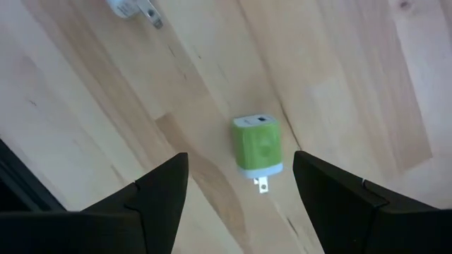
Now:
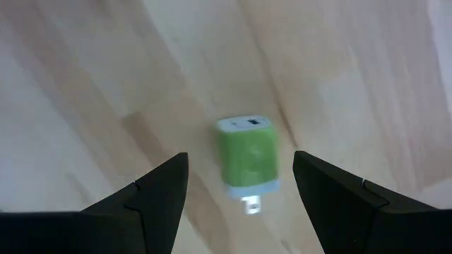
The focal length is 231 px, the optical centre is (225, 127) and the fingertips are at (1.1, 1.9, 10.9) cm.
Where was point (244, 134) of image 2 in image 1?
[254, 129]
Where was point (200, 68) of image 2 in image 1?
[218, 78]
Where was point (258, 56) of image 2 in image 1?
[263, 67]
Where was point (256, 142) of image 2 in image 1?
[263, 135]
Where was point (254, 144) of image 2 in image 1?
[262, 136]
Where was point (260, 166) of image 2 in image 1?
[267, 153]
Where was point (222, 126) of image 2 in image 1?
[236, 123]
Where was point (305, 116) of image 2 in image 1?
[303, 114]
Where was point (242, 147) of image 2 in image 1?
[252, 139]
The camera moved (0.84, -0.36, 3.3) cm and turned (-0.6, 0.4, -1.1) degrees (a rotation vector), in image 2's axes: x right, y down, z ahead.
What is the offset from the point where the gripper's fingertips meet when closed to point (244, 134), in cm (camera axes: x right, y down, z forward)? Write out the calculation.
Match in image 1: (254, 129)
Lens distortion: small
With the camera's turn undone = (254, 129) rotated by (0.6, -0.4, 1.1) degrees = (252, 127)
Disparity in x = 252 − 244 = 8 px, too small to triangulate
Depth ≈ 11.5 cm
Right of the camera = (x − centre x) × depth ÷ focal length = (244 − 225) × 11.5 ÷ 231 = 0.9 cm
Down from the camera = (y − centre y) × depth ÷ focal length = (134 − 127) × 11.5 ÷ 231 = 0.3 cm
From the fingertips = (right, down, depth) − fingertips = (0.9, 0.3, 11.5) − (1.1, 1.9, 10.9) = (-0.2, -1.6, 0.6) cm
Is that point where the fingertips would close? maybe
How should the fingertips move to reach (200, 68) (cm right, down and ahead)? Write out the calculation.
Match in image 1: (218, 78)
Lens distortion: small
With the camera's turn undone = (218, 78) rotated by (0.6, -0.4, 1.1) degrees = (217, 75)
Disparity in x = 217 − 200 = 17 px
Pixels from centre = 217 − 225 = -8 px
Depth = (focal length × move right − pixels from centre × move ahead) ÷ disparity = (231 × 0.84 − (-8) × 3.3) ÷ 17 = (194.04 − (-26.4)) ÷ 17 = 220.44 ÷ 17 = 13.0 cm
Right of the camera = (x − centre x) × depth ÷ focal length = (200 − 225) × 13.0 ÷ 231 = -1.4 cm
Down from the camera = (y − centre y) × depth ÷ focal length = (68 − 127) × 13.0 ÷ 231 = -3.3 cm
From the fingertips = (right, down, depth) − fingertips = (-1.4, -3.3, 13.0) − (1.1, 1.9, 10.9) = (-2.5, -5.2, 2.1) cm
Is that point where the fingertips would close? no
